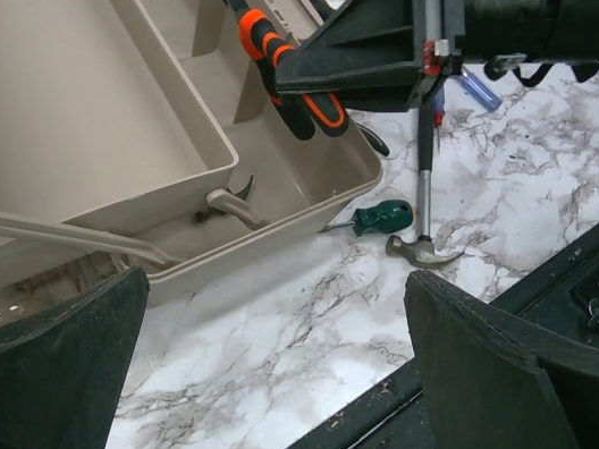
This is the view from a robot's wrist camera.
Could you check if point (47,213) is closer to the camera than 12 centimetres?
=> No.
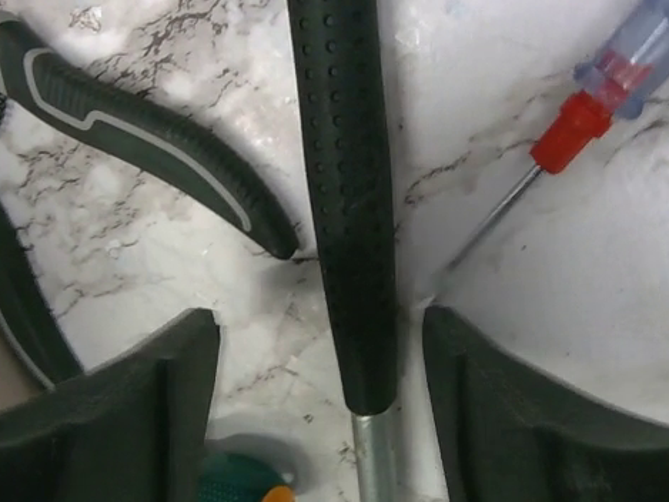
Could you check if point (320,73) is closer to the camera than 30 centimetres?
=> Yes.
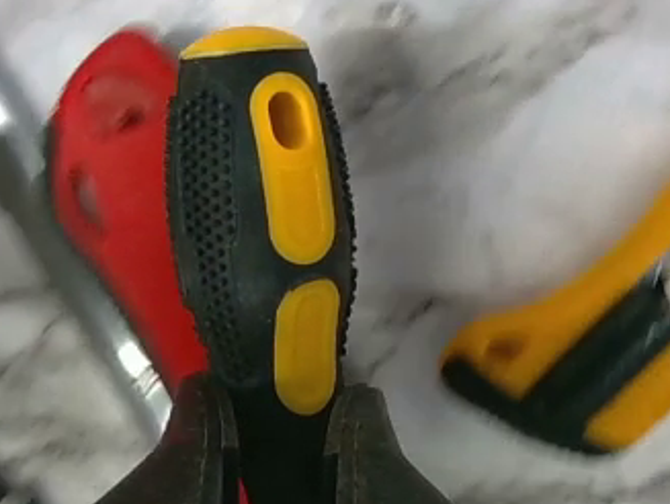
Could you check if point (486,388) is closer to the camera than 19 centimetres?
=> Yes.
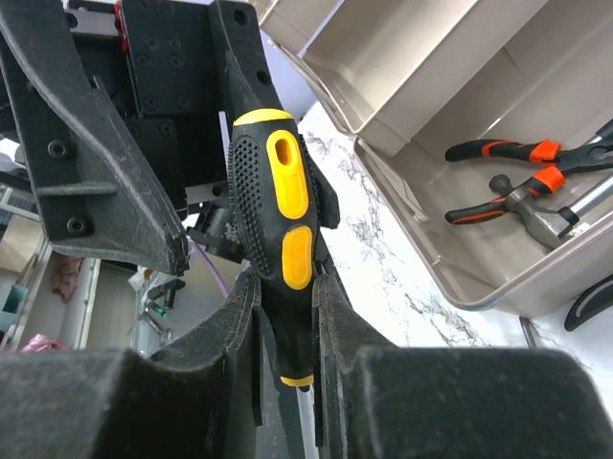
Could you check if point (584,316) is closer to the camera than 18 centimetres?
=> No.
